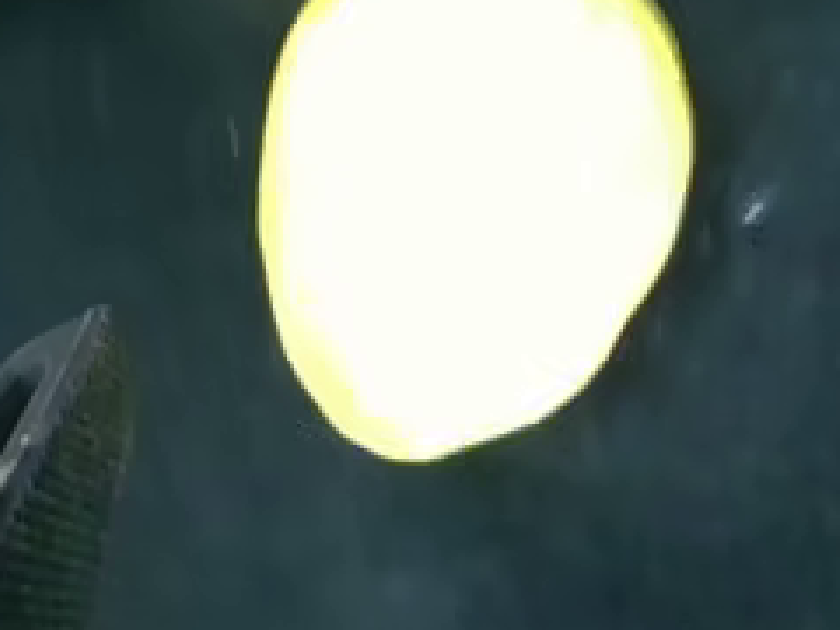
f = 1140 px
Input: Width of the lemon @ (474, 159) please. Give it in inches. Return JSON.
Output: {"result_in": 2.9}
